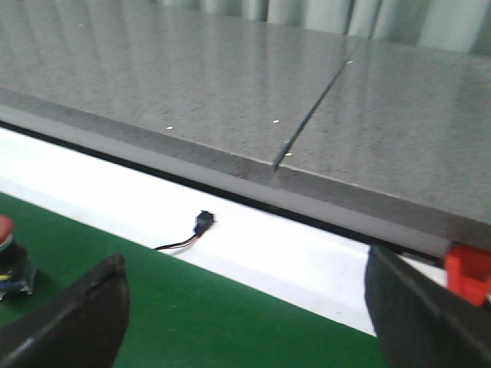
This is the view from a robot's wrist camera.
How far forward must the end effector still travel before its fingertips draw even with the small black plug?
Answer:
0.366 metres along the approach axis.
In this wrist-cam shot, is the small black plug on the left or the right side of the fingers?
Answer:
Left for the small black plug.
